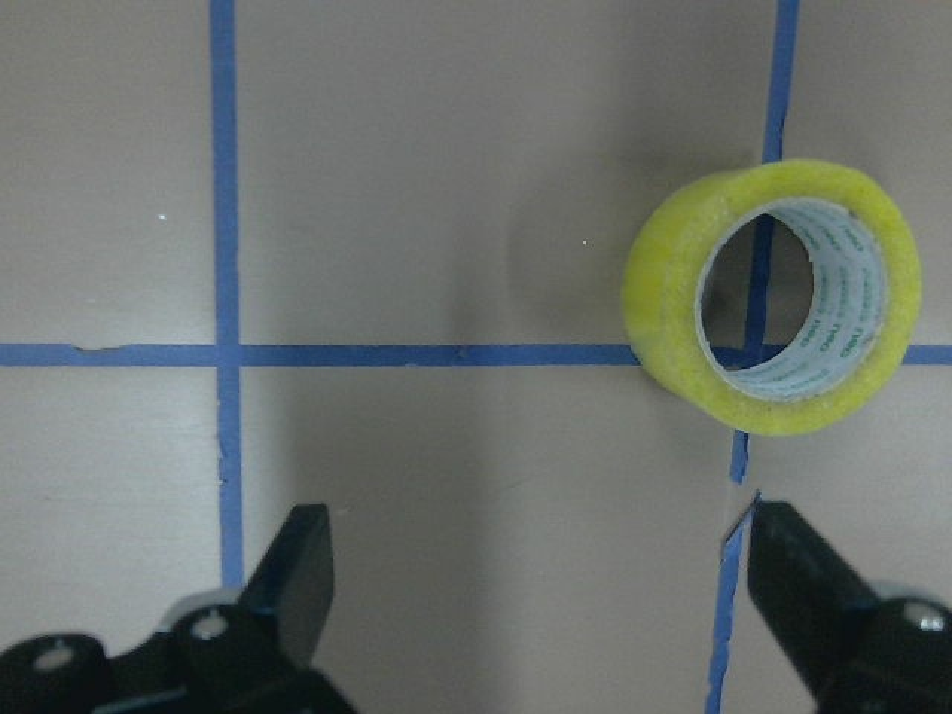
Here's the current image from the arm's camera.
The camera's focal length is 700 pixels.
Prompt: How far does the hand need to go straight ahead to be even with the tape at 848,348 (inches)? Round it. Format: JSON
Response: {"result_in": 6}

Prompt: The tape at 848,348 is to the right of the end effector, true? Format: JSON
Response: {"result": true}

